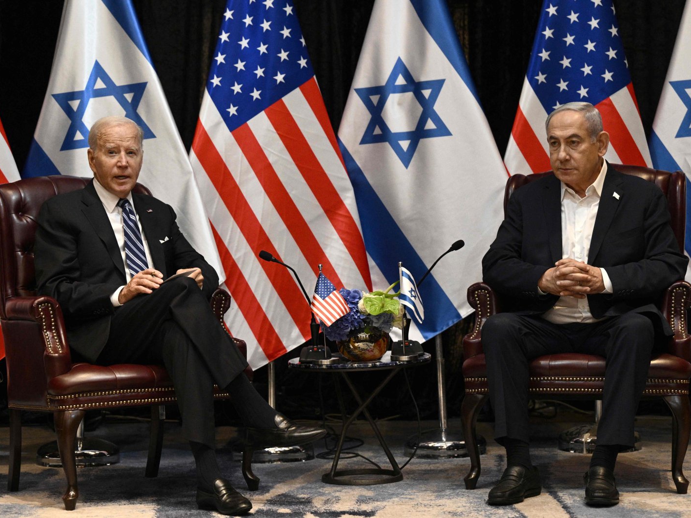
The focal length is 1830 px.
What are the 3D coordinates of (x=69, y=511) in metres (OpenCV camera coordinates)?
(-0.94, 0.86, 6.25)

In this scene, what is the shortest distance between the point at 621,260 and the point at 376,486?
1265 mm

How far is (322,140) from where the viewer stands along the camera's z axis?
890 cm

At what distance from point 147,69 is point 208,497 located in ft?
10.9

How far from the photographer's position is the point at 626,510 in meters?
5.92

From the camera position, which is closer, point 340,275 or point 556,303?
point 556,303

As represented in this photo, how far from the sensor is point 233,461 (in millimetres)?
8198

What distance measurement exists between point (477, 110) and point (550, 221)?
168 cm

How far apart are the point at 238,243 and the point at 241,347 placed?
5.21 ft

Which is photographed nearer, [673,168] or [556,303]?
[556,303]

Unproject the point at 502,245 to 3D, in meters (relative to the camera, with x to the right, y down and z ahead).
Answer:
(0.63, -0.05, 7.34)

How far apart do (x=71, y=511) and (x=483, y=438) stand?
8.79ft

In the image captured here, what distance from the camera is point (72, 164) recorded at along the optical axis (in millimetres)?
8726

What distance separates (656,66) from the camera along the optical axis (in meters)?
9.88

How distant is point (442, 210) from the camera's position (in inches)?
347

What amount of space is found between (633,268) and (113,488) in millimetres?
2144

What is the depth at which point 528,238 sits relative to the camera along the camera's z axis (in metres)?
7.28

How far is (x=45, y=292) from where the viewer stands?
6.90 meters

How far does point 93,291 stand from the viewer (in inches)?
267

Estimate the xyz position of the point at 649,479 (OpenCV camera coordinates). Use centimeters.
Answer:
(115, 83, 694)

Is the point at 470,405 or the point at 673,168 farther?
the point at 673,168
